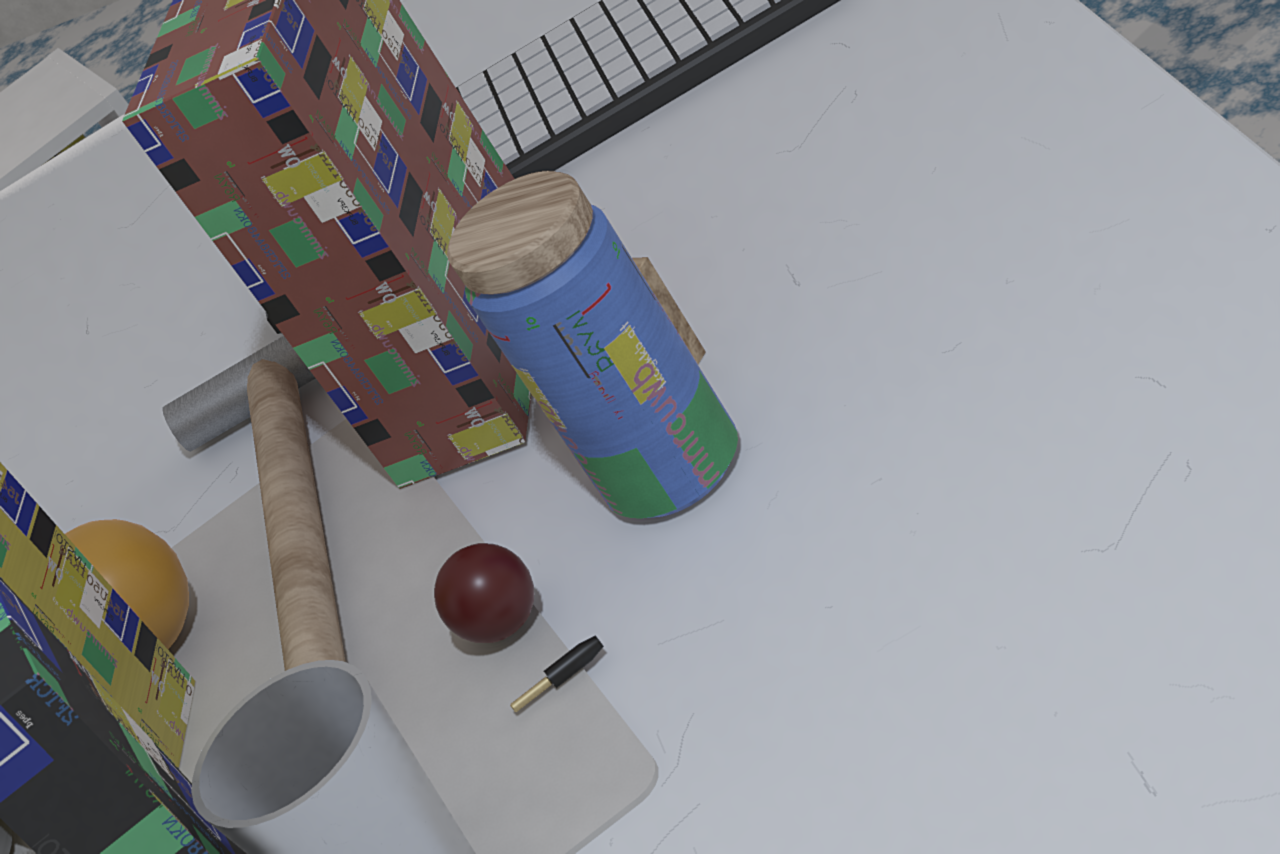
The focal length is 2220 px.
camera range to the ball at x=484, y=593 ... 863 millimeters.
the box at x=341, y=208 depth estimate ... 909 millimeters.
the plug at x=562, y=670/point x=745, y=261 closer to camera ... The plug at x=562, y=670.
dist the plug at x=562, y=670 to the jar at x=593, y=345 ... 124 millimeters.
